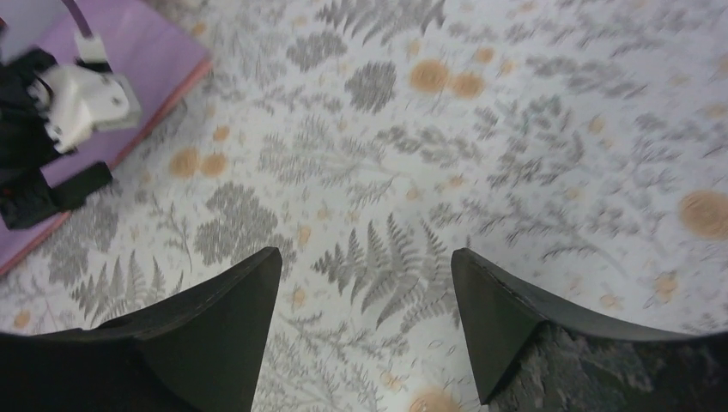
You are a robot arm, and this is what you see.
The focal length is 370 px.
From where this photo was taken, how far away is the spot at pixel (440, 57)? About 38.1cm from the camera.
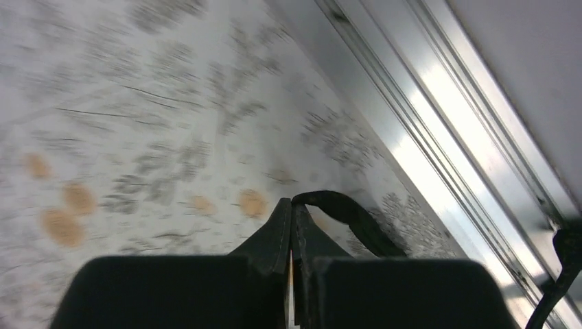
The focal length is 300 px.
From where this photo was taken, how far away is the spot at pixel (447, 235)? About 17.9cm from the camera.
